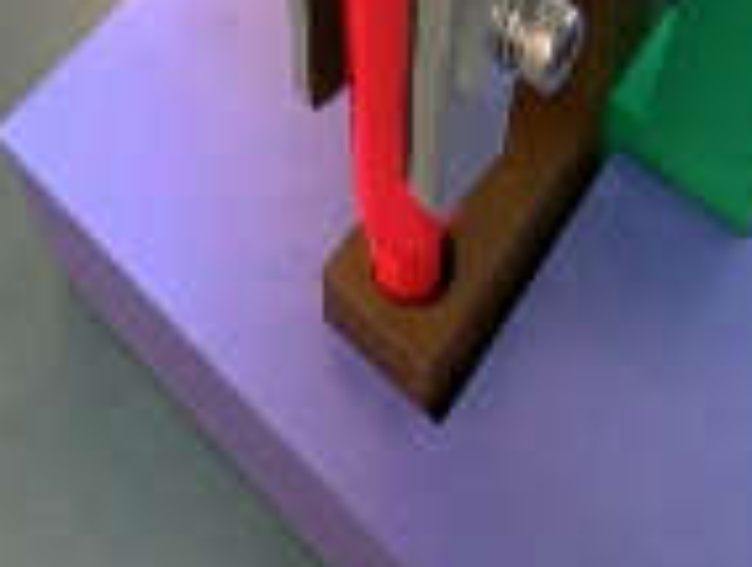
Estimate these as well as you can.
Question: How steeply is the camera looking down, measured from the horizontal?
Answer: 58 degrees

